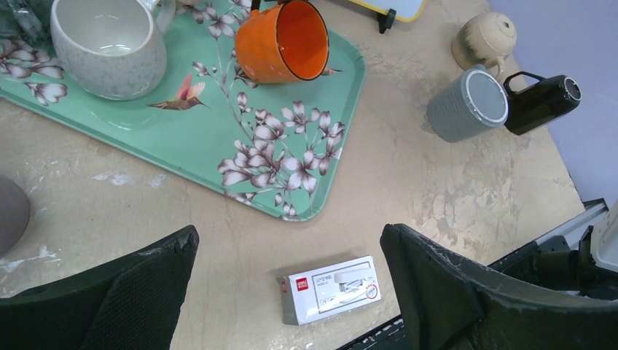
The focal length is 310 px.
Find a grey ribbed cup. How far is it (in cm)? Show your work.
Location: (468, 109)
Opposite edges: (449, 85), (486, 130)
Apparent size = √((486 - 449)² + (130 - 85)²) = 58 px
True size ≈ 9.2 cm
Depth = focal length × true size / apparent size = 310 × 9.2 / 58 = 49.2 cm
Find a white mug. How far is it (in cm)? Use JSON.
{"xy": [108, 32], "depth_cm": 31.6}
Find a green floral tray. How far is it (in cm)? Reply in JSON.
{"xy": [250, 138], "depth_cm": 39.7}
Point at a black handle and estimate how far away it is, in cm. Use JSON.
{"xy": [539, 78], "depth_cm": 59.2}
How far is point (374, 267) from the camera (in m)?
0.42
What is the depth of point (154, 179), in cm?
34.4
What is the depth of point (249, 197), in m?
0.38
